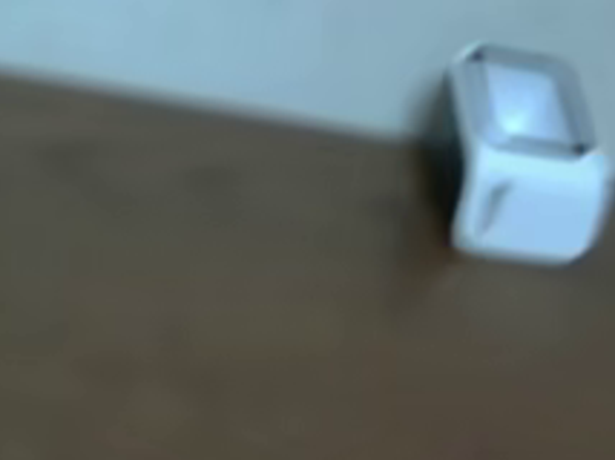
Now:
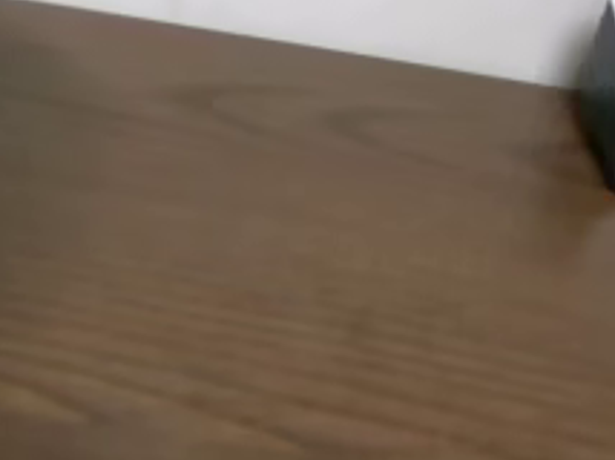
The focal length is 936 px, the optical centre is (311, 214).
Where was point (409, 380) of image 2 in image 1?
[256, 439]
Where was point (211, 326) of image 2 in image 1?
[64, 392]
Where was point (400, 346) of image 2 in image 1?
[248, 405]
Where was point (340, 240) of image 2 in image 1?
[193, 299]
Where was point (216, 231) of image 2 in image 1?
[72, 293]
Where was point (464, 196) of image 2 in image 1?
[314, 252]
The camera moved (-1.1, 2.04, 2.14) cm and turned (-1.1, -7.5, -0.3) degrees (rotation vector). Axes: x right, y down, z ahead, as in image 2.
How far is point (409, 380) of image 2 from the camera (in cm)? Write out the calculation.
In image 1: (256, 439)
Lens distortion: small
Corrected for the turn = (256, 439) rotated by (1.1, 7.5, 0.3) degrees = (378, 420)
Disparity in y = 420 - 380 = 40 px
Pixels from centre = 420 - 214 = 206 px
Depth = (focal length * move down - pixels from centre * move ahead) / disparity = (936 * 2.04 - 206 * 2.14) / 40 = (1909.44 - 440.84) / 40 = 1468.6 / 40 = 36.7 cm
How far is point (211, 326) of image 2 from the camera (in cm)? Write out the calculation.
In image 1: (64, 392)
Lens distortion: small
Corrected for the turn = (64, 392) rotated by (1.1, 7.5, 0.3) degrees = (191, 368)
Disparity in y = 368 - 326 = 42 px
Pixels from centre = 368 - 214 = 154 px
Depth = (focal length * move down - pixels from centre * move ahead) / disparity = (936 * 2.04 - 154 * 2.14) / 42 = (1909.44 - 329.56) / 42 = 1579.88 / 42 = 37.6 cm
